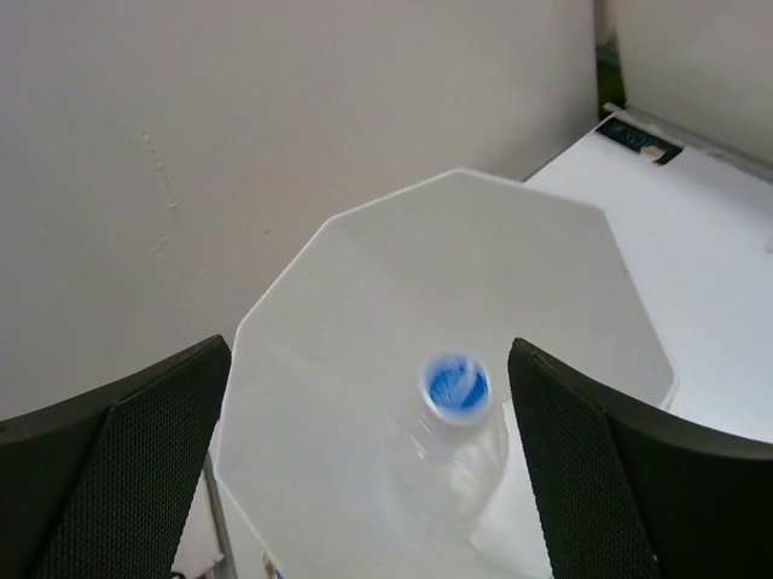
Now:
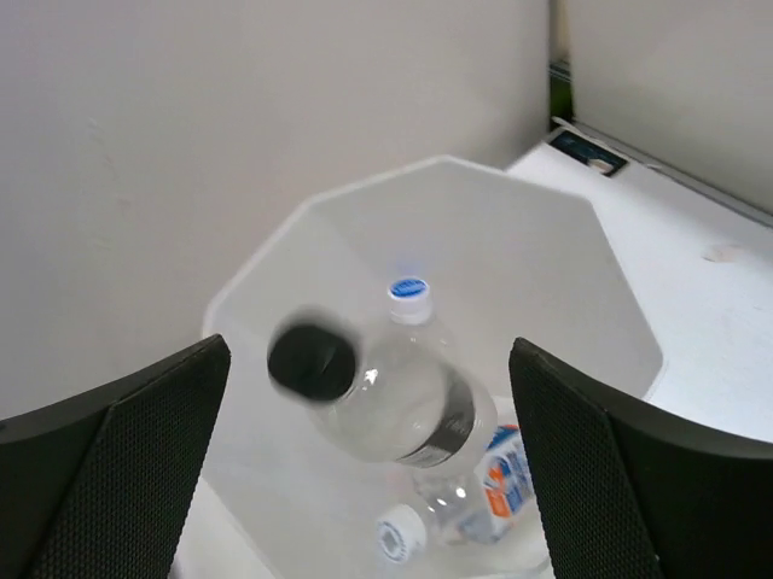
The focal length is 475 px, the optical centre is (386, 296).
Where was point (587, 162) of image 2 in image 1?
[639, 149]
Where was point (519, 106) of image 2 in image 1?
[564, 96]
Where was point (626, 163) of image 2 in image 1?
[681, 150]
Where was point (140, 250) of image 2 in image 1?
[194, 260]
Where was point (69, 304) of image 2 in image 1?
[135, 311]
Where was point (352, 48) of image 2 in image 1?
[383, 56]
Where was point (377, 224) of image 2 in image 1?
[396, 239]
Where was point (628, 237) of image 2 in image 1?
[681, 230]
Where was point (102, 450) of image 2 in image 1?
on the gripper
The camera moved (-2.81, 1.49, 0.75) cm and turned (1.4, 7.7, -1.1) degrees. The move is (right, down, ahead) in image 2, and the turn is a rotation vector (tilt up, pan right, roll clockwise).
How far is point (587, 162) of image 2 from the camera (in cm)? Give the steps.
Same point in image 1: (639, 149)
Lens distortion: small
Without the rotation = (639, 149) rotated by (-1.4, -7.7, 1.1) degrees = (563, 174)
Shift in x = 563 - 587 = -24 px
Pixels from centre = 563 - 386 = 177 px
Depth = (focal length · move right - pixels from centre · move ahead) / shift = (475 · (-2.81) - 177 · 0.75) / (-24) = (-1334.75 - 132.75) / (-24) = -1467.5 / (-24) = 61.1 cm
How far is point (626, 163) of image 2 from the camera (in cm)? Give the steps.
Same point in image 1: (681, 150)
Lens distortion: small
Without the rotation = (681, 150) rotated by (-1.4, -7.7, 1.1) degrees = (600, 177)
Shift in x = 600 - 626 = -26 px
Pixels from centre = 600 - 386 = 214 px
Depth = (focal length · move right - pixels from centre · move ahead) / shift = (475 · (-2.81) - 214 · 0.75) / (-26) = (-1334.75 - 160.5) / (-26) = -1495.25 / (-26) = 57.5 cm
